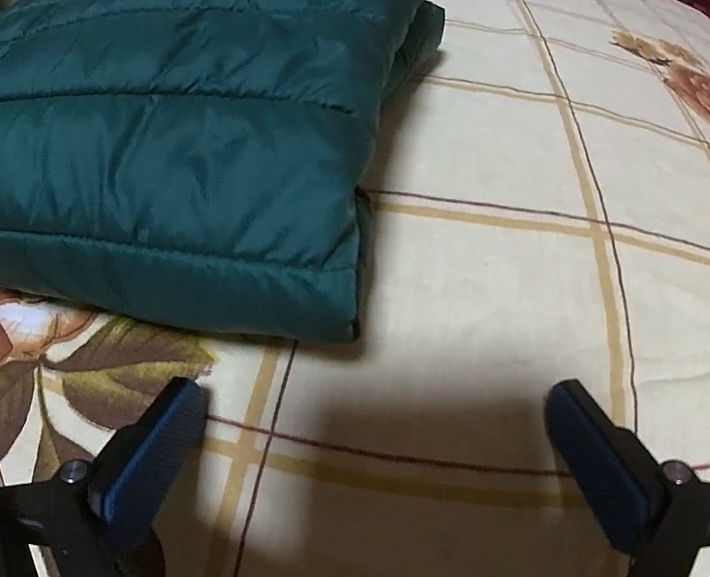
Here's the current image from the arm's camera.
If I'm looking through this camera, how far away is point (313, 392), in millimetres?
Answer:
116
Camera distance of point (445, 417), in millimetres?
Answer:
110
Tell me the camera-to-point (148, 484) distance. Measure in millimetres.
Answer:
74
